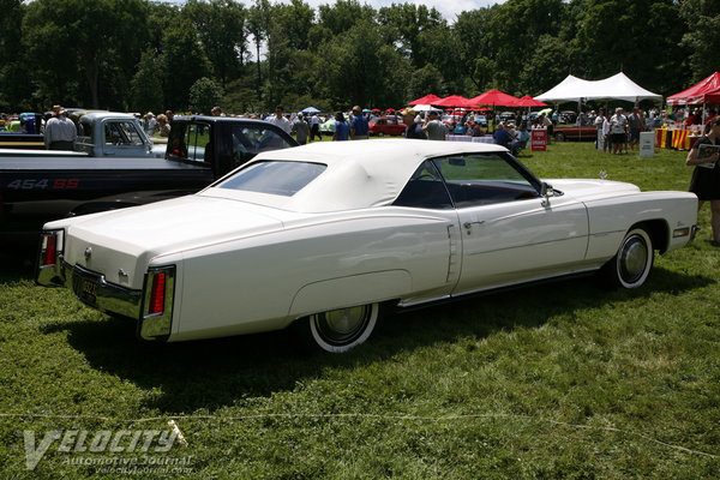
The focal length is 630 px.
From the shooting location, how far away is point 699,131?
2016 centimetres

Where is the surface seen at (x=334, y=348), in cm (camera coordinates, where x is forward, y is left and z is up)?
(416, 17, -72)

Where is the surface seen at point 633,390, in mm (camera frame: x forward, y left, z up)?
(3744, -1629, -899)

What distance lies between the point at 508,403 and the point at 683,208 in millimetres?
3500

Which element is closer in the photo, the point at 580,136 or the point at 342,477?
the point at 342,477

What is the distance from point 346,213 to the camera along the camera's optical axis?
160 inches

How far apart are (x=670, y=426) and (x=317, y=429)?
6.12ft

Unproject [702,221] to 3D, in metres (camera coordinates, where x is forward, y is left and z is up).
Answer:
(9.02, -4.92, 0.27)

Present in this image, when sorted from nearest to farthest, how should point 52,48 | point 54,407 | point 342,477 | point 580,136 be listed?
point 342,477, point 54,407, point 580,136, point 52,48

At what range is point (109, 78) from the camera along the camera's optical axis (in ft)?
243

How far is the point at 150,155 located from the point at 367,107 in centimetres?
6660

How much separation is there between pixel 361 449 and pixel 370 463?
0.40 feet

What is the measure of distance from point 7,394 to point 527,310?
3.78m

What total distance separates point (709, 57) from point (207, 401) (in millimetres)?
45300

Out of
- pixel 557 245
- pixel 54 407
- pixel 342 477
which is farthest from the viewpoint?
pixel 557 245

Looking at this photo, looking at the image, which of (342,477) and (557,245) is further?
(557,245)

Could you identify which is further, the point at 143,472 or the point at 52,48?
the point at 52,48

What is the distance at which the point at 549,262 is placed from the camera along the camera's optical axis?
5.03m

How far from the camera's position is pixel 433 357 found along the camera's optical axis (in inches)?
166

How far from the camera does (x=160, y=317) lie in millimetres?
3311

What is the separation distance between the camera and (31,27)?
6619cm

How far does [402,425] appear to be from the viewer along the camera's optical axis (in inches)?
129

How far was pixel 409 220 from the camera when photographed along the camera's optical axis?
13.9 feet
